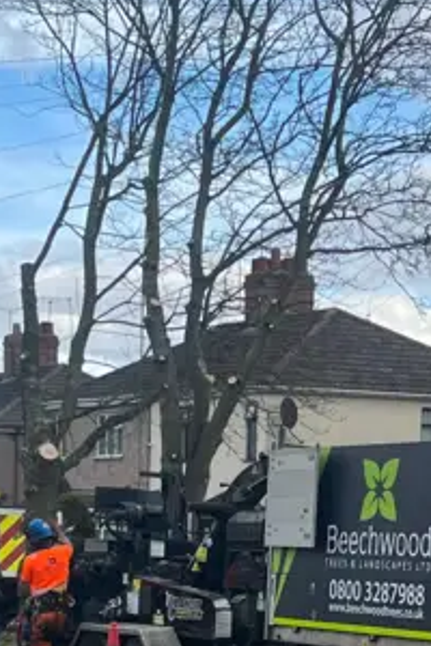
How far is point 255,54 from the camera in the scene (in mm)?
23954

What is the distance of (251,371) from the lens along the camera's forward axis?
24733mm

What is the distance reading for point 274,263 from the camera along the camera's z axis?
26041 millimetres

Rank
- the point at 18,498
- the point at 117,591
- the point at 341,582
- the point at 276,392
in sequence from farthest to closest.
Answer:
the point at 18,498
the point at 276,392
the point at 117,591
the point at 341,582

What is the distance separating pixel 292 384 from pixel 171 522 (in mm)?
11601

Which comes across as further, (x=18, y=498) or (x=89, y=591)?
(x=18, y=498)

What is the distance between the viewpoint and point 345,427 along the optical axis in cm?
4690

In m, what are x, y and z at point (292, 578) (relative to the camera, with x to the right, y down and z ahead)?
(0.67, 2.26, 14.92)

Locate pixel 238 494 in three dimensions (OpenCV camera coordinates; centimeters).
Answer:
(22, 168, 1661)

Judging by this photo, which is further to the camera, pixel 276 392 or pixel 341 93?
pixel 276 392

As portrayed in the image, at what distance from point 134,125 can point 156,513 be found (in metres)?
8.80

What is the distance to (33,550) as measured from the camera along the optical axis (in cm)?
1743

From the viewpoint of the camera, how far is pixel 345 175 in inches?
937

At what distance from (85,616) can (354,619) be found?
476 cm

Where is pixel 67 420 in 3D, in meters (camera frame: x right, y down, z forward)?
(-2.26, 1.50, 26.15)

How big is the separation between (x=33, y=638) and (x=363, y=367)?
1229 inches

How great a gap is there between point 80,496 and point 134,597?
999 inches

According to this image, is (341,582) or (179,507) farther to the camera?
(179,507)

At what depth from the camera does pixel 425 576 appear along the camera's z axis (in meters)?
13.2

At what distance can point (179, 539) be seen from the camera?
1732 cm

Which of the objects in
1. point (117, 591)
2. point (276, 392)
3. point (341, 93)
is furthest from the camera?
point (276, 392)

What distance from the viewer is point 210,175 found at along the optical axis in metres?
24.3

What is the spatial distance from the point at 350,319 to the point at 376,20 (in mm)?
27705
